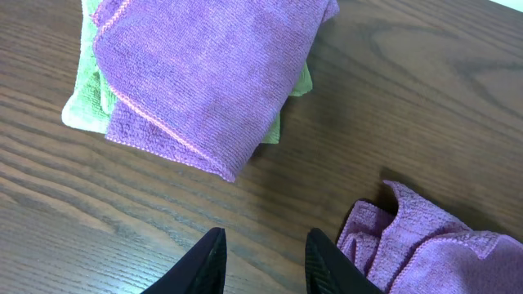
To line the gripper up with the purple cloth located at (182, 48), it needs to move 5 centimetres left.
The TCP, moving up or down in the tool frame to center on the purple cloth located at (182, 48), needs to go 6 centimetres up.
In the pointing direction, the distance still to close between the jaws and the purple cloth located at (182, 48) is 10 centimetres.
